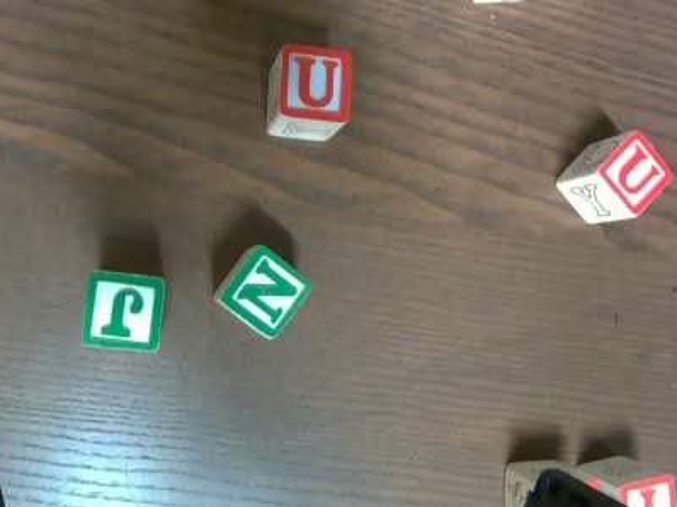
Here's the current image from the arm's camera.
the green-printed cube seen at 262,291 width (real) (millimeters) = 30
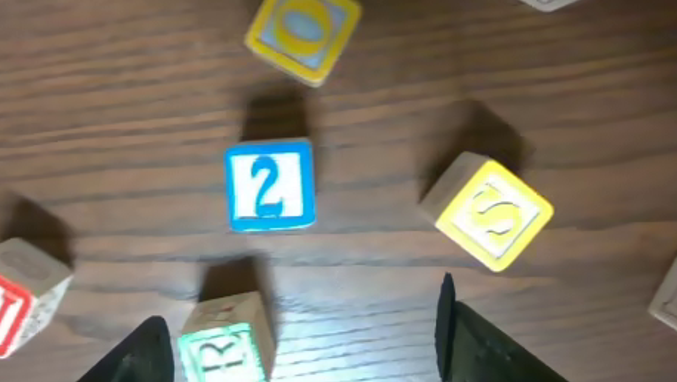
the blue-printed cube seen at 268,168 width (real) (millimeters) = 30
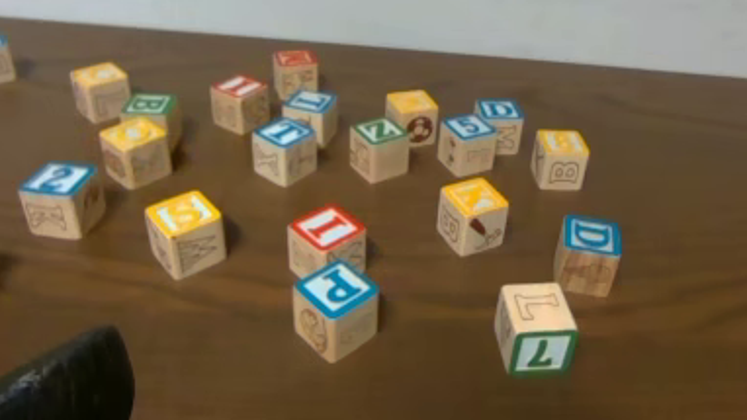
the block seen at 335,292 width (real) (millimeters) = 41
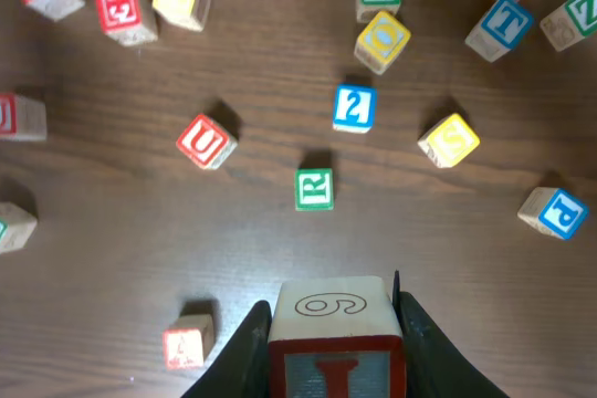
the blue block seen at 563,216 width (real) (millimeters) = 29
